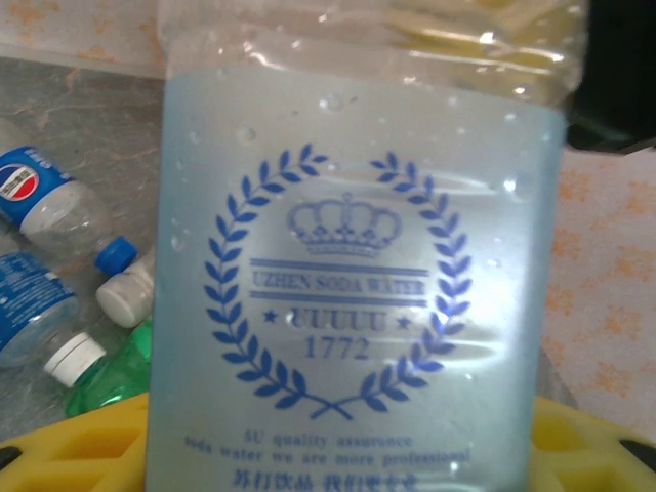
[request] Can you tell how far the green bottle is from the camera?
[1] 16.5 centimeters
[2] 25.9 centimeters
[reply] 2
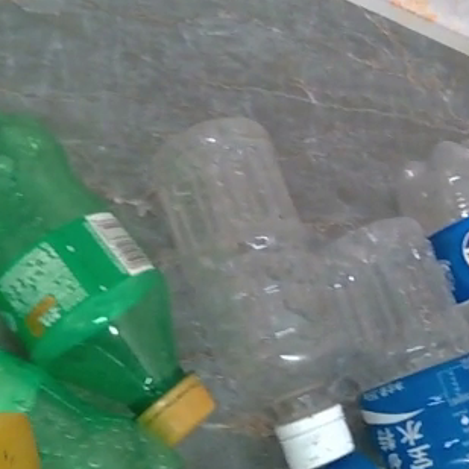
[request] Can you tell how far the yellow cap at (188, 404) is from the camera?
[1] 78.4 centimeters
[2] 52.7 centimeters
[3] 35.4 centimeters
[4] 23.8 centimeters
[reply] 4
